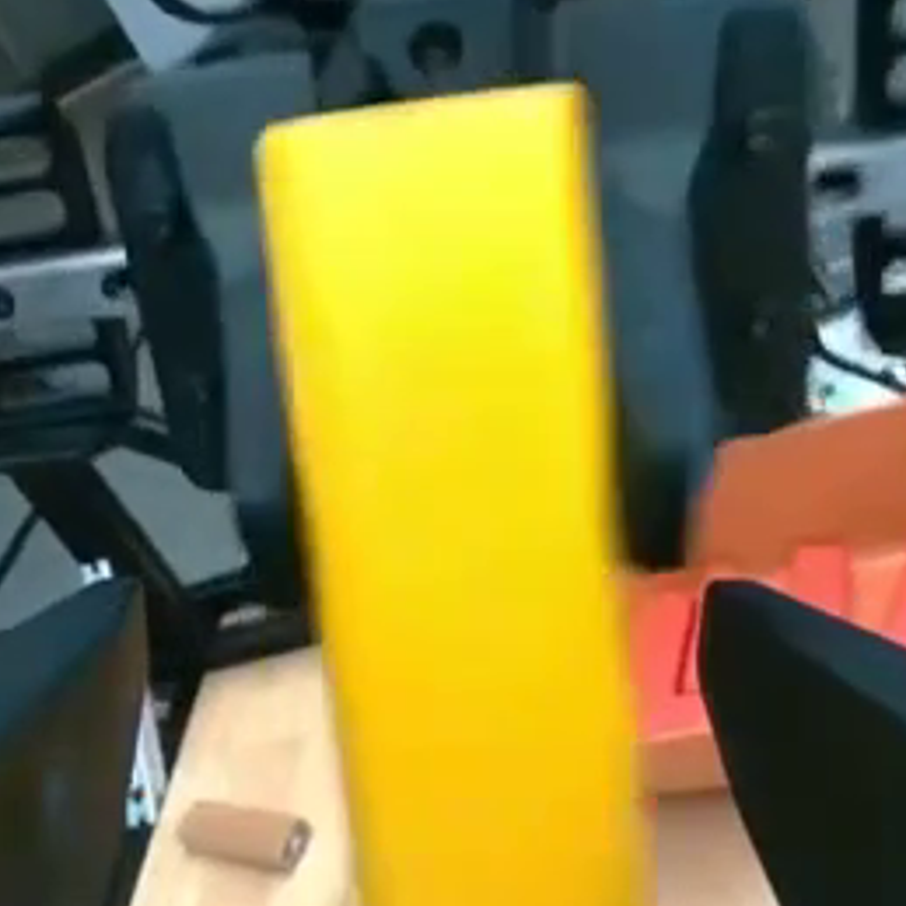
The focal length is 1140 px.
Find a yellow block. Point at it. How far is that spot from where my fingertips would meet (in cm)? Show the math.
Where the fingertips would meet: pixel (438, 621), depth ≈ 10.9 cm
Yellow block: pixel (435, 250), depth ≈ 8.4 cm
Forward = object depth - fingertip depth = 8.4 - 10.9 = -2.5 cm
Right of the fingertips ≈ -0.3 cm
Down from the fingertips ≈ -3.2 cm
Total distance = sqrt(forward^2 + right^2 + down^2) = sqrt((-2.5)^2 + (-0.3)^2 + (-3.2)^2) = 4.1 cm
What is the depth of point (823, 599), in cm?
50.8
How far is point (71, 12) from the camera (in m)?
4.908
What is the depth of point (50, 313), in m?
0.168
